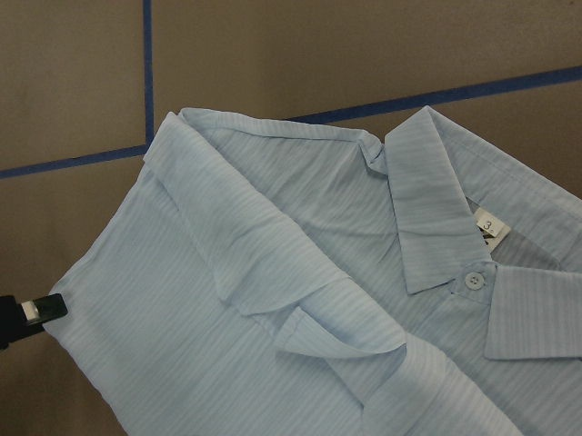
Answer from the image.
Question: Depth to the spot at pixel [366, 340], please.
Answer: 286 millimeters.

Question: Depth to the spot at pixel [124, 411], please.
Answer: 375 millimeters.

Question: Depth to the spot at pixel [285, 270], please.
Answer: 317 millimeters.

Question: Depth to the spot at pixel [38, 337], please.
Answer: 428 millimeters.

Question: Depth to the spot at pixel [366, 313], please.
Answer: 290 millimeters.

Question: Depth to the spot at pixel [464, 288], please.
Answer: 295 millimeters.

